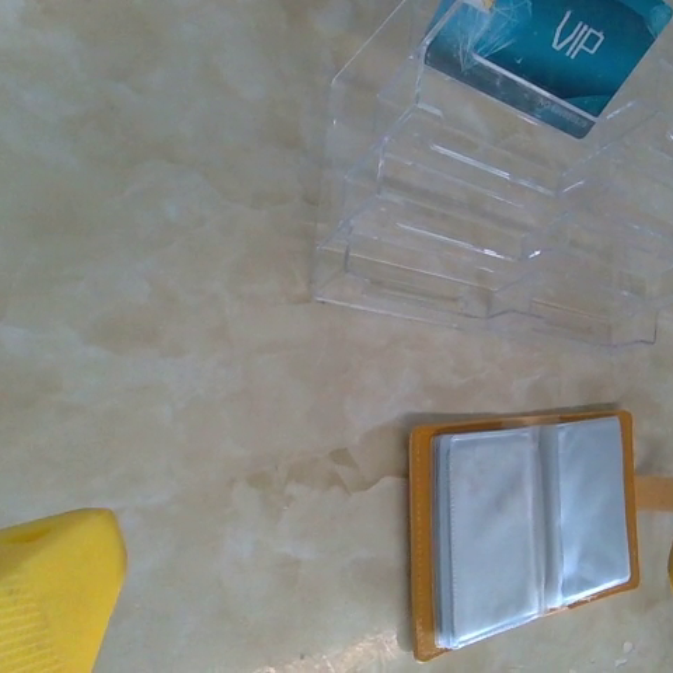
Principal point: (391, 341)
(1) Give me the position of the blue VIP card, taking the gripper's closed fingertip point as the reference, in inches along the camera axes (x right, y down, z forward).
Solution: (2.4, -5.5, 4.4)
